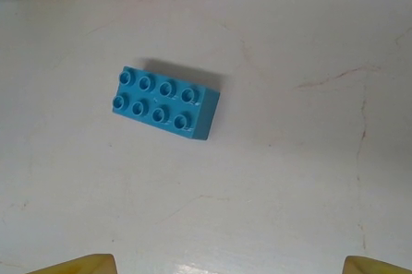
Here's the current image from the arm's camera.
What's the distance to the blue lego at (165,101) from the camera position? 8.7 inches
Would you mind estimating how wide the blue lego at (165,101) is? 1.2 inches
